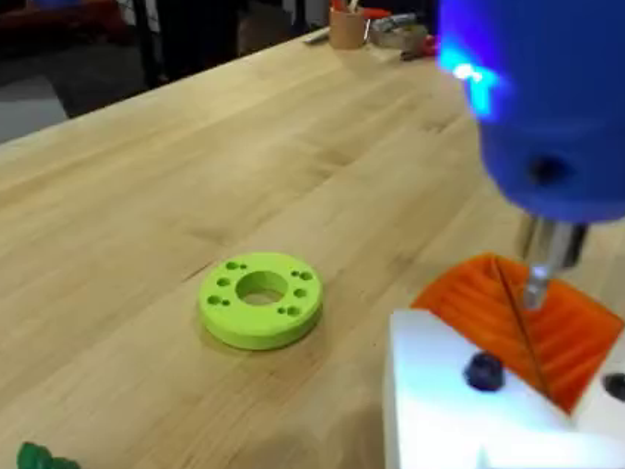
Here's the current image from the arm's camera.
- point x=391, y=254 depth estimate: 46 centimetres.
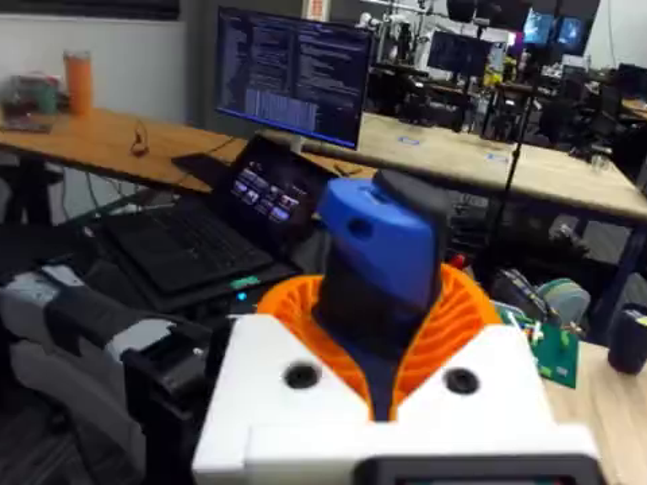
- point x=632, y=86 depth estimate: 514 centimetres.
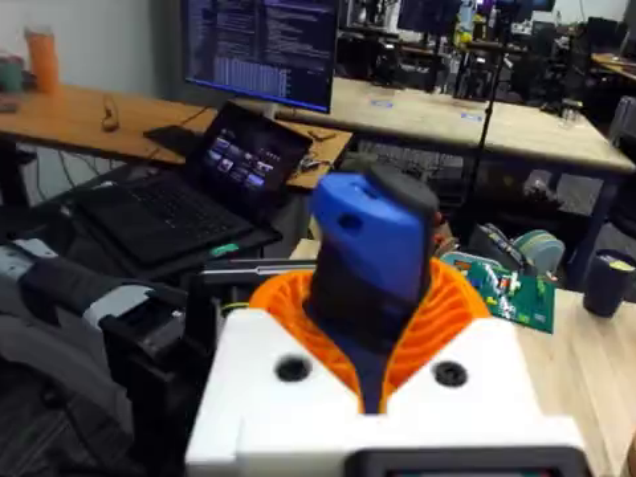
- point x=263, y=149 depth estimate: 104 centimetres.
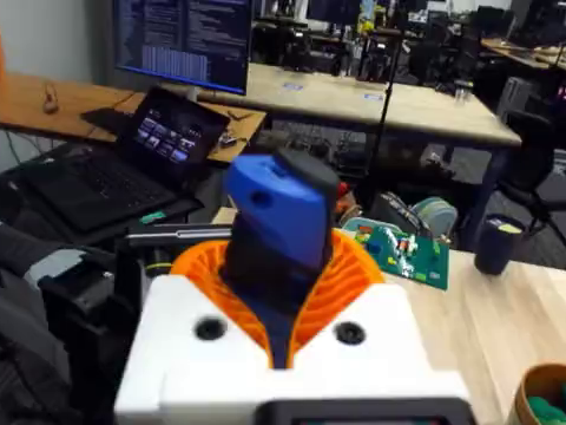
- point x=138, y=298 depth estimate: 32 centimetres.
